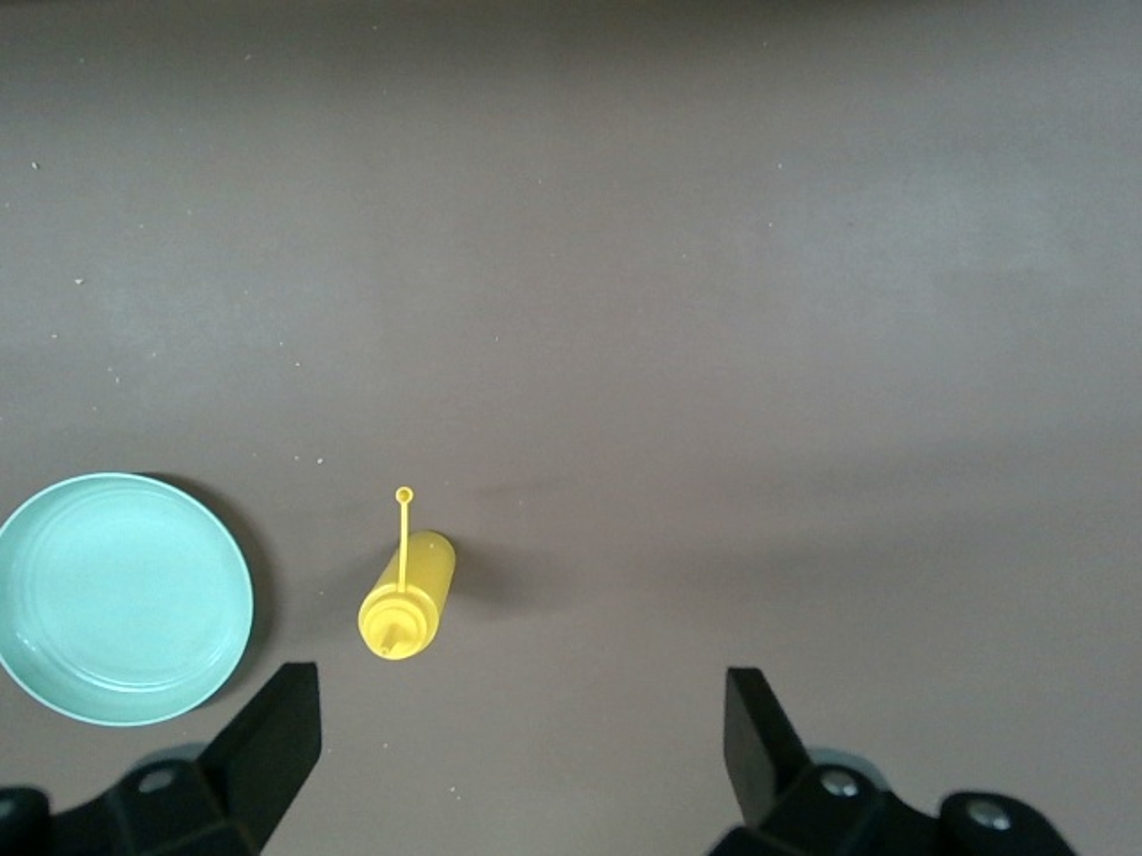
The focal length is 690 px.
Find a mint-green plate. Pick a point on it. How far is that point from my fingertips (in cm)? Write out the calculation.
Where the fingertips would meet: at (529, 682), depth: about 16.4 cm
Mint-green plate: at (125, 580), depth: about 53.8 cm
Ahead = object depth - fingertip depth = 53.8 - 16.4 = 37.4 cm
Right of the fingertips: about -34.2 cm
Down from the fingertips: about 5.8 cm
Straight-line distance = sqrt(ahead^2 + right^2 + down^2) = sqrt(37.4^2 + (-34.2)^2 + 5.8^2) = 51.0 cm
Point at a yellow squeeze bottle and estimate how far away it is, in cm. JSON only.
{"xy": [398, 619], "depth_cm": 40.4}
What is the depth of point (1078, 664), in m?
0.594
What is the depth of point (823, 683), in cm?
58.2
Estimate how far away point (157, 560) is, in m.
0.537
